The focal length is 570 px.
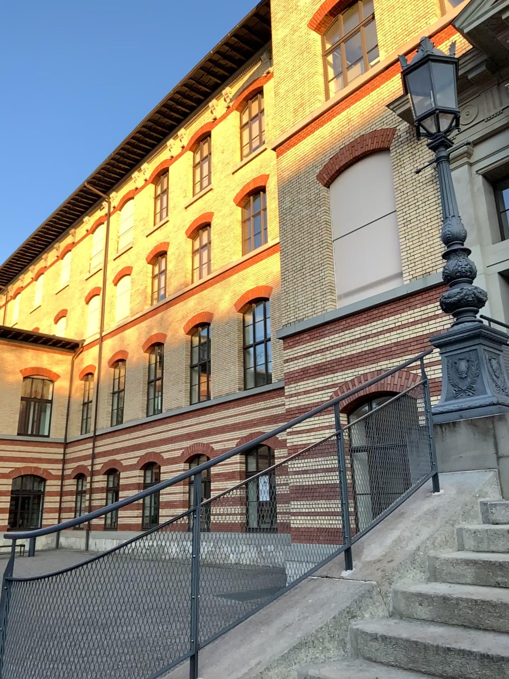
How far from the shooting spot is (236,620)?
293 centimetres

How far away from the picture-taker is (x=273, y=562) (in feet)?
9.75

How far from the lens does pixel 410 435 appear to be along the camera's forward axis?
3.91 m

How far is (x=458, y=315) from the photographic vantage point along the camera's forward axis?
4855mm

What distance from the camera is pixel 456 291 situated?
4.90 metres

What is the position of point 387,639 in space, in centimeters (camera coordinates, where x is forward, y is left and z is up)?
(262, -62, -142)

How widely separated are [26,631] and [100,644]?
0.38 metres

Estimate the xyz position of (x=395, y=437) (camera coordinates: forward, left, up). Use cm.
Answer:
(374, -94, -70)

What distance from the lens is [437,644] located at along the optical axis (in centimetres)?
247

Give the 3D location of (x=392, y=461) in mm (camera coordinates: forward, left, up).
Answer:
(3662, -900, -837)

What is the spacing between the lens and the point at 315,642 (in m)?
2.74

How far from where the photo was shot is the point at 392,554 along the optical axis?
326 centimetres

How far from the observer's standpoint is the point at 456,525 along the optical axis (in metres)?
3.53

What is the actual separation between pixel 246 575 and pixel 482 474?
2.05m
